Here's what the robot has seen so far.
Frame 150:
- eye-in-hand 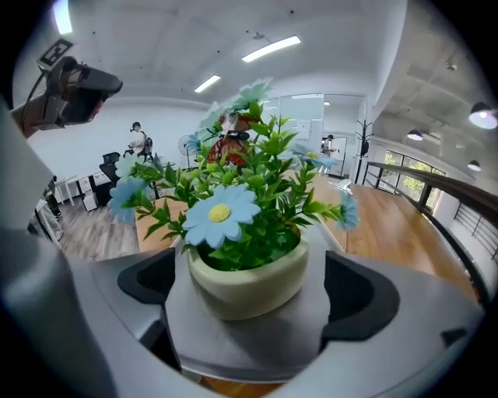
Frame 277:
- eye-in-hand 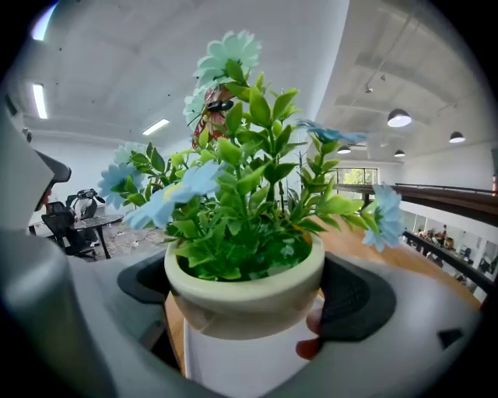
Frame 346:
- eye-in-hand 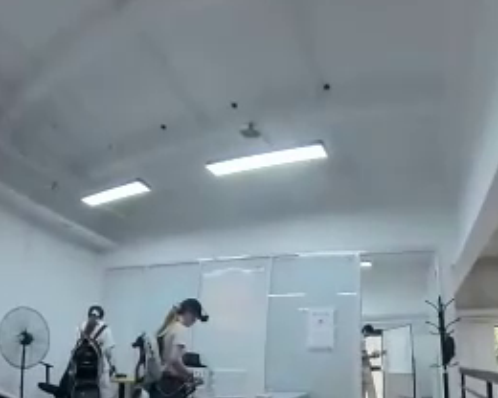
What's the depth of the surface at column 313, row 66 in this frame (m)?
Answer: 2.98
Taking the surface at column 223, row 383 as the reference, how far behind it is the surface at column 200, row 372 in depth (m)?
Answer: 0.37
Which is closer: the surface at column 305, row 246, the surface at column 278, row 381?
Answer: surface at column 278, row 381
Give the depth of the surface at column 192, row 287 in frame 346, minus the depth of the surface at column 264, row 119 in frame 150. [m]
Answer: 1.13
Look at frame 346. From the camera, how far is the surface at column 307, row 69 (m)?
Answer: 3.04
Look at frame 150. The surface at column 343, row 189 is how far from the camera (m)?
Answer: 0.49
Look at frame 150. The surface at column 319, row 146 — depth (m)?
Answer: 2.42
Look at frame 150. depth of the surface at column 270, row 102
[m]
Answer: 2.83
